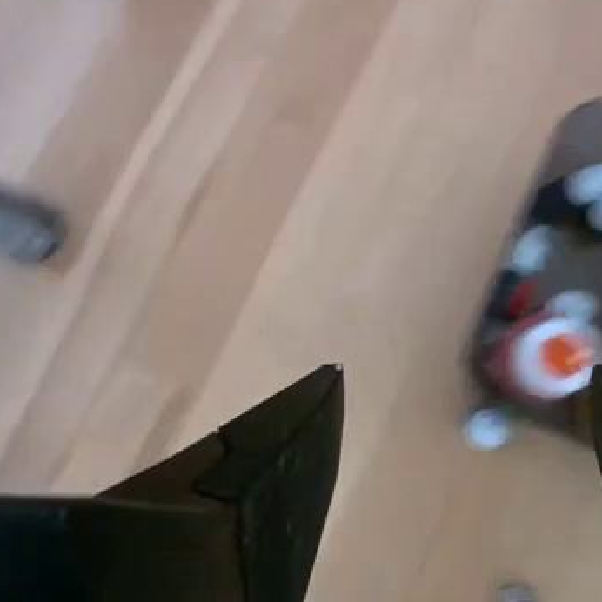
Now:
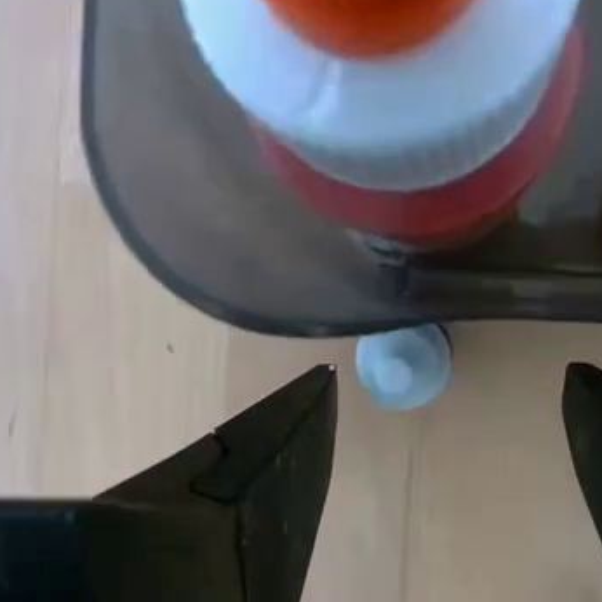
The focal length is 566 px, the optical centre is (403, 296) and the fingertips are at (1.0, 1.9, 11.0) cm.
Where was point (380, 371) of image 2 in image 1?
[476, 431]
